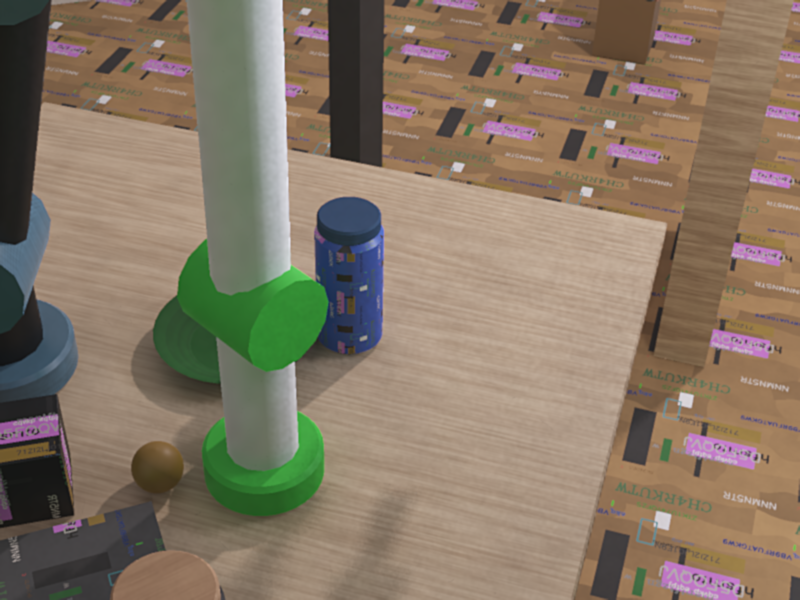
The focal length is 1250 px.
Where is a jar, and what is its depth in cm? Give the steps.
Location: (350, 273)
Edge pixels: (349, 196), (349, 353)
Apparent size = 353 - 196 = 157 px
Physical size ≈ 14.8 cm
Depth = focal length * physical size / apparent size = 1250 * 14.8 / 157 = 117.8 cm
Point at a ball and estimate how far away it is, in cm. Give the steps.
Location: (157, 467)
Edge pixels: (131, 467), (183, 467)
Apparent size = 183 - 131 = 52 px
Physical size ≈ 4.1 cm
Depth = focal length * physical size / apparent size = 1250 * 4.1 / 52 = 98.6 cm
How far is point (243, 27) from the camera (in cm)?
75.5
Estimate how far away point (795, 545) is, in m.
2.02
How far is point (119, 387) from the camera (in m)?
1.12
